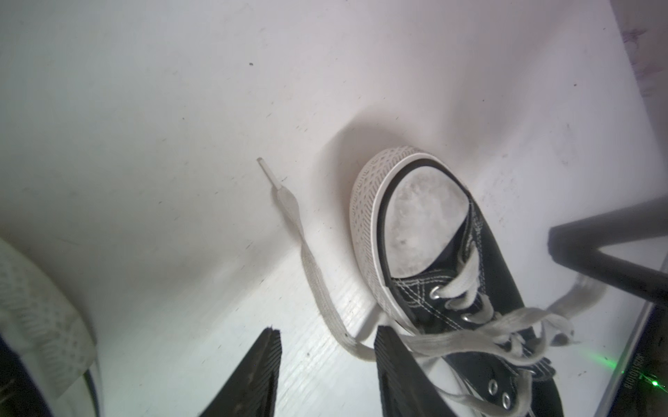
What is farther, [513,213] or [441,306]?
[513,213]

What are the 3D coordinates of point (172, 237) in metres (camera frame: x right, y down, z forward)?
(-0.078, 0.015, 0.116)

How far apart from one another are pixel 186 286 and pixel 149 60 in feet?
0.341

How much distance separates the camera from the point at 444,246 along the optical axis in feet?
0.414

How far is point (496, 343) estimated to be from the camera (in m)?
0.129

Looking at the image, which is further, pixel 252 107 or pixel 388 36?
pixel 388 36

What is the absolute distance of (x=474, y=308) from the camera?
5.24 inches

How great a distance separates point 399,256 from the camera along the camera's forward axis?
0.120m

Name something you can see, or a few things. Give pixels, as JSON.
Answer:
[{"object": "loose strand", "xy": [313, 274]}]

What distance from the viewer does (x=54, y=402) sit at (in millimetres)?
81

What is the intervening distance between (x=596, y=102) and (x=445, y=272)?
285 mm

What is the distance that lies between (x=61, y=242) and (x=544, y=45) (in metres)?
0.366

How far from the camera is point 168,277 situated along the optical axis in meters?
0.116

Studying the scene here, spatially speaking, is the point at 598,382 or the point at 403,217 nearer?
the point at 403,217

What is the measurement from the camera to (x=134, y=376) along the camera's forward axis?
11.2 cm

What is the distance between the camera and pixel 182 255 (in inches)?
4.63

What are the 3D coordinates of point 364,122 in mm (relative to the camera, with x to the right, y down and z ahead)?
(22, -49, 148)

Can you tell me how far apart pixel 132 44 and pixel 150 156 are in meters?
0.048
